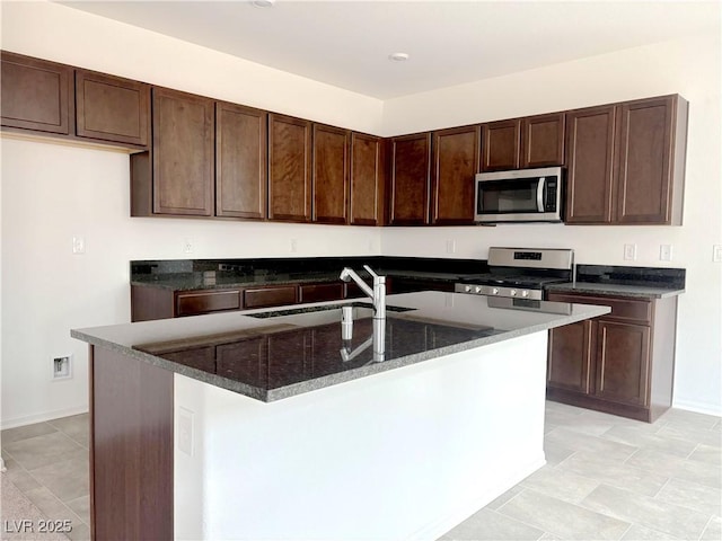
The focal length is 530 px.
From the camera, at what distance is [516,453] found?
2.62 m

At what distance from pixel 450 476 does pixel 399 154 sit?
3.57 metres

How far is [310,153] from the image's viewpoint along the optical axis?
4562mm

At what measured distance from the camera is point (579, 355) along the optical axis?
149 inches

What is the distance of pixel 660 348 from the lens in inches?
143

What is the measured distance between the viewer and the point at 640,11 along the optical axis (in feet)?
11.0

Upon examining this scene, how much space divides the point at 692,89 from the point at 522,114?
4.18 feet

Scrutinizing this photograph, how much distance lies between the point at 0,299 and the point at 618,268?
4276 mm

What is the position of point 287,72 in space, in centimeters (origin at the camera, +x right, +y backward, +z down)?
(-66, -473, -177)

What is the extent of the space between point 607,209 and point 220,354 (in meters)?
3.27

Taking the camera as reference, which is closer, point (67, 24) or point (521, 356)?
point (521, 356)

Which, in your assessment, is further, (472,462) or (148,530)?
(472,462)

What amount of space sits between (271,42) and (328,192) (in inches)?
52.5

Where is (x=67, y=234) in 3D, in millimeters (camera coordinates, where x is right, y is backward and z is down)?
(-1934, -3484, -234)

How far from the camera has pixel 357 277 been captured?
1.88m

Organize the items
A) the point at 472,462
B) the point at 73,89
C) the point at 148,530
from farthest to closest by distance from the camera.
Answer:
the point at 73,89
the point at 472,462
the point at 148,530

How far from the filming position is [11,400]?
10.9 ft

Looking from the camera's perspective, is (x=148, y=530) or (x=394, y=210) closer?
(x=148, y=530)

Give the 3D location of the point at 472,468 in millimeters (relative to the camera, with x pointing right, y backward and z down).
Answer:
(488, -2324, 869)

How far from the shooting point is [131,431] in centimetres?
168

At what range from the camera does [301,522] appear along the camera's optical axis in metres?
1.62

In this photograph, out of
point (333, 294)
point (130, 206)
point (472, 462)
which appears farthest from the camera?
point (333, 294)

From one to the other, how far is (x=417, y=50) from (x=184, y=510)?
3.65 meters
